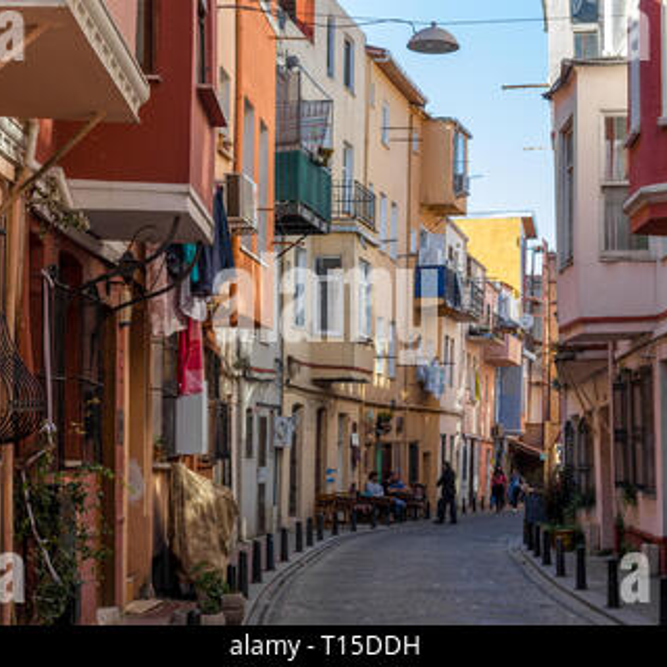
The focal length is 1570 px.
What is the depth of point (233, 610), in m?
15.945
